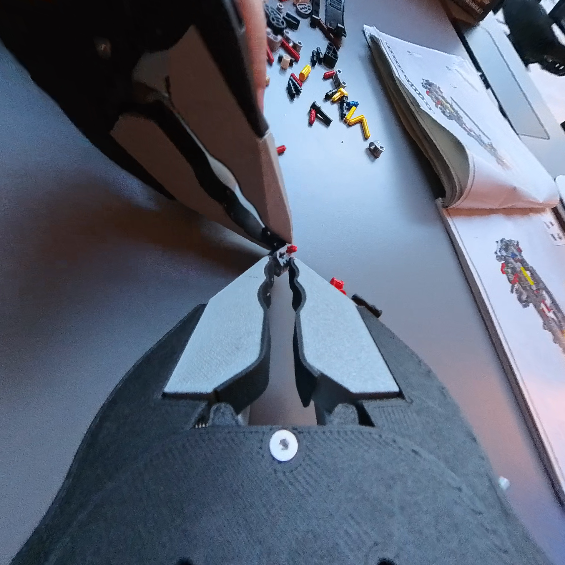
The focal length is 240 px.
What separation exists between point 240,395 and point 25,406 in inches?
4.45

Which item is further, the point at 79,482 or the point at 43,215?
the point at 43,215

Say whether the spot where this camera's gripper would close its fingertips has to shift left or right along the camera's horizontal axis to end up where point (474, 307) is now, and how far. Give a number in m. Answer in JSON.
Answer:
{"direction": "right", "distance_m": 0.177}

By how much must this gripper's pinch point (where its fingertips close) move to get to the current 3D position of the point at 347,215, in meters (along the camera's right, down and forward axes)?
(0.056, -0.043, 0.050)

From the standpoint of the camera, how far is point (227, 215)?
0.14m

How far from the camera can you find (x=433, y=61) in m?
0.33

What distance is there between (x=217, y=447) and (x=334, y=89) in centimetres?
30.7

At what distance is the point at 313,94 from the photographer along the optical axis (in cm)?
23.5

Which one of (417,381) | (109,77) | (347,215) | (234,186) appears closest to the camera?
(417,381)

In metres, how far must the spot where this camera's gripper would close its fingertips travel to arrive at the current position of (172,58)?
0.10

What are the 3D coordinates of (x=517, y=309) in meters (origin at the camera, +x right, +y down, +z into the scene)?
(0.224, 0.026, 0.227)

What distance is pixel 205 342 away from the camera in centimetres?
7.9

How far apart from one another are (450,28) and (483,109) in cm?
19.7

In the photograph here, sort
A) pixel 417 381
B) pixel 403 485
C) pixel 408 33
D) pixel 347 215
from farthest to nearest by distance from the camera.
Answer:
pixel 408 33 > pixel 347 215 > pixel 417 381 > pixel 403 485

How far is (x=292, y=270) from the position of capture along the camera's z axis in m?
0.12

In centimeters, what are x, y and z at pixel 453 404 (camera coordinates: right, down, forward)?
(4.5, 3.2, 6.2)

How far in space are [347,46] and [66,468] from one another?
17.23 inches

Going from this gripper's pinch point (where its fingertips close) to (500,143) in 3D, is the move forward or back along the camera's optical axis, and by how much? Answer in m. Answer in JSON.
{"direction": "forward", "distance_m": 0.148}

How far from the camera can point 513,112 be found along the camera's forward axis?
37.4 cm

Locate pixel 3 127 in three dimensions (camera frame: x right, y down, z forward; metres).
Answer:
(-0.163, -0.091, 0.139)

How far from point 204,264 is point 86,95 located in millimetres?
92

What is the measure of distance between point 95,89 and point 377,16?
0.42 meters

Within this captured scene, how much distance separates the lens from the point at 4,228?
0.12 m

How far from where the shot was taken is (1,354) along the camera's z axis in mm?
109

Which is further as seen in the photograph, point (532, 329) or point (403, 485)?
point (532, 329)

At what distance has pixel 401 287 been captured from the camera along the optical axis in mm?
197

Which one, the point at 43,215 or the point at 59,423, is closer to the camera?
the point at 59,423
